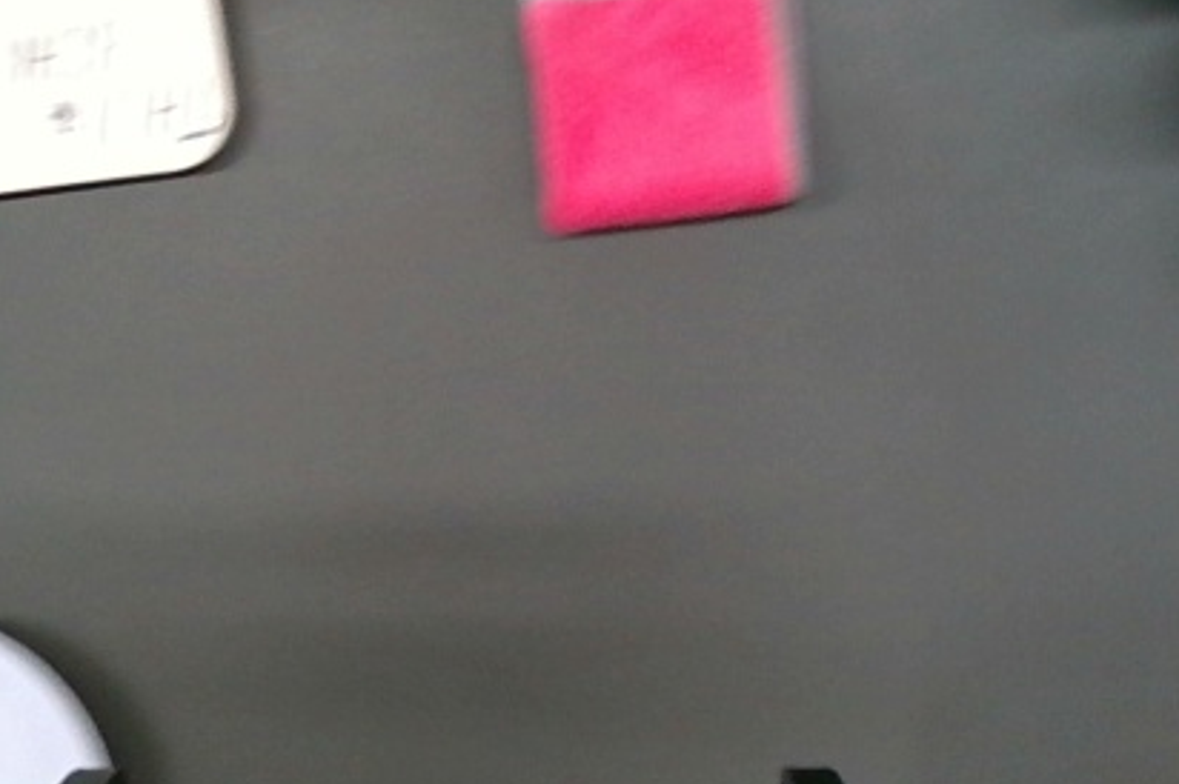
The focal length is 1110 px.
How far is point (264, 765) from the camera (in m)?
0.67
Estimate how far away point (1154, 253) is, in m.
0.49
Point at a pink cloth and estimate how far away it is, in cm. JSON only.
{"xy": [659, 61], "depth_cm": 51.5}
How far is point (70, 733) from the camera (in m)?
0.66
